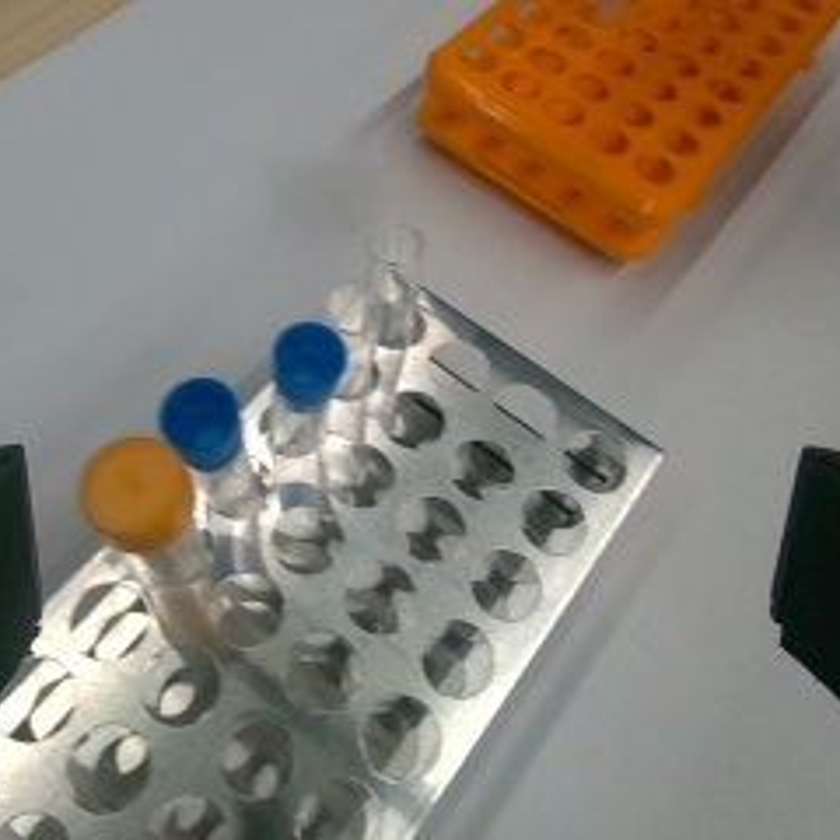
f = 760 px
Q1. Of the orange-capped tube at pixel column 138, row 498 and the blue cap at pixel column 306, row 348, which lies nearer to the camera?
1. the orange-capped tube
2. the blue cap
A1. 1.

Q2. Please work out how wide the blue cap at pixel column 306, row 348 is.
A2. 1.5 cm

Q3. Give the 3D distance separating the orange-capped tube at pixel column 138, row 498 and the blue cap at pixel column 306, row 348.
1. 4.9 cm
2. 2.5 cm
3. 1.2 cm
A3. 1.

